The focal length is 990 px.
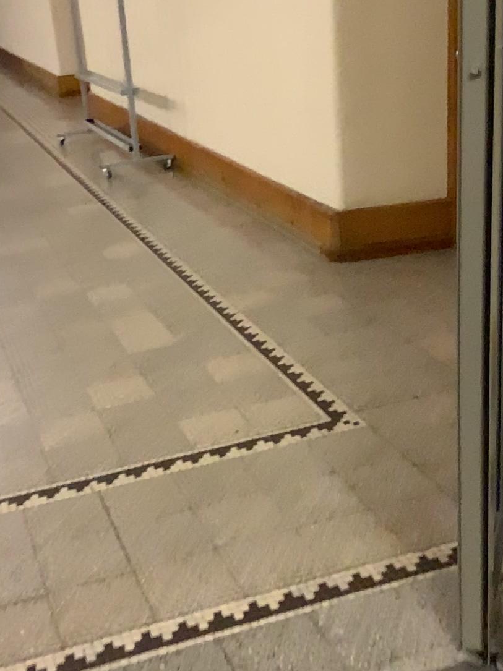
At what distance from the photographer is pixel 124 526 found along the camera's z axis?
96.1 inches

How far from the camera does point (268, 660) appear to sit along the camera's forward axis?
1944 millimetres

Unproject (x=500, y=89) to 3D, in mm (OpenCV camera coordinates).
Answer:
(397, -393, 1597)

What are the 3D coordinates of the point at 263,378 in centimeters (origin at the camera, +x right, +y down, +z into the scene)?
(4, 14, 321)

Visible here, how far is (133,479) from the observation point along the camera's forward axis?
105 inches

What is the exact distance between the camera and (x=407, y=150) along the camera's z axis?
4.21m

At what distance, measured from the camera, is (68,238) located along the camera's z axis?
4864 mm

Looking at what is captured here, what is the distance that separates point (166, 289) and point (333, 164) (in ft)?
2.90

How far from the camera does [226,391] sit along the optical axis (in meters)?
3.13

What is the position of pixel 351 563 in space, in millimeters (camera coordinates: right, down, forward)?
(223, 509, 2228)

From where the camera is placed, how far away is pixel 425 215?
4323 mm

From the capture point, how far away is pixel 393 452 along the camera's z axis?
2.68 meters

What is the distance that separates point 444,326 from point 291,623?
1677mm

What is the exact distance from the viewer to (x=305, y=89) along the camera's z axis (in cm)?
435
